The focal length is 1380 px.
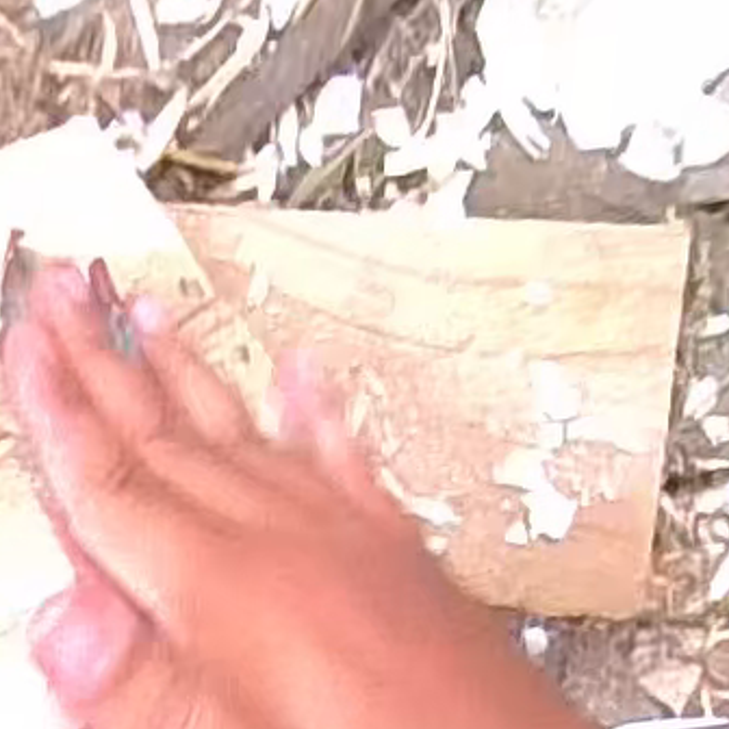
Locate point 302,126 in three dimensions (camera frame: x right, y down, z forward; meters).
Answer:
(-0.020, -0.076, 0.462)

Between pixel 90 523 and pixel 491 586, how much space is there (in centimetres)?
15.7

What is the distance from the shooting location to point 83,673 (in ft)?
0.774

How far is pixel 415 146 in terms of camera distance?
47.3 cm

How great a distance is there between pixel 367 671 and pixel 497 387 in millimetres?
152

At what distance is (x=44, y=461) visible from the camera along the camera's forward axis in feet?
0.996

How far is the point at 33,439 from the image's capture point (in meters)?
0.306

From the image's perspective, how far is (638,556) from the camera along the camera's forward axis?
1.369ft

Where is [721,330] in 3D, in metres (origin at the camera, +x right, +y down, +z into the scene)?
(0.118, -0.010, 0.467)

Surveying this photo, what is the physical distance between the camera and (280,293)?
40.7 cm

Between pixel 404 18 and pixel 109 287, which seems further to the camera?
pixel 404 18

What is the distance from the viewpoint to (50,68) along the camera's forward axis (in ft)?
1.483

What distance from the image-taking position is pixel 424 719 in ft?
0.884

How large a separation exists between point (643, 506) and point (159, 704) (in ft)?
0.702

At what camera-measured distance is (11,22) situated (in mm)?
446

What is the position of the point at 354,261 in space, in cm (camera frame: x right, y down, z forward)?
(-0.3, -2.9, 40.7)

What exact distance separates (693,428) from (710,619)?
0.073 metres

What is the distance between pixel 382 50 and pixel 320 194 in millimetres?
50

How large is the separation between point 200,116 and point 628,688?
24.8 centimetres
